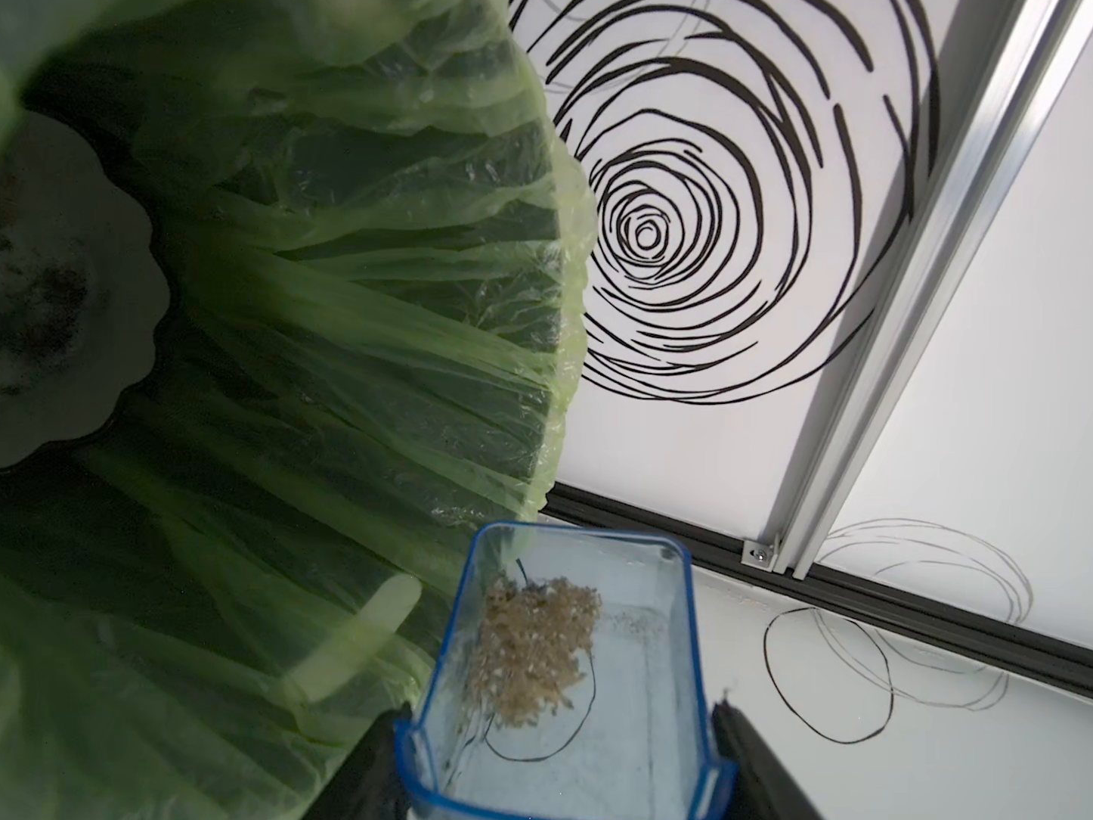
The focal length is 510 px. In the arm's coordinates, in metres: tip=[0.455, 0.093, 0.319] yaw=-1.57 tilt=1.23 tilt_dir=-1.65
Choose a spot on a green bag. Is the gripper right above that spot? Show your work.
Green bag: at (288, 368)
Where the gripper would land: (461, 693)
Error right in the picture ≈ 0.112 m (measured in the arm's xy plane; from this camera angle, the point appears left of the landing spot)
Error up in the picture ≈ -0.004 m
Picture right, in the arm's axes = (cos(yaw), sin(yaw)) = (cos(-1.57), sin(-1.57)) = (0.001, -1.000)
Picture up, in the arm's axes = (-sin(yaw), cos(yaw)) = (1.000, 0.001)
Move = error right * picture right + error up * picture up = 0.112 * (0.001, -1.000) + (-0.004) * (1.000, 0.001) = (-0.004, -0.112) m
Goal = tip + move = (0.455, 0.093) + (-0.004, -0.112) = (0.451, -0.019) m
Length of the move = sqrt((-0.004)^2 + (-0.112)^2) = 0.112 m
Lined up (within 0.02 m)? 0.112 >= 0.02, so no
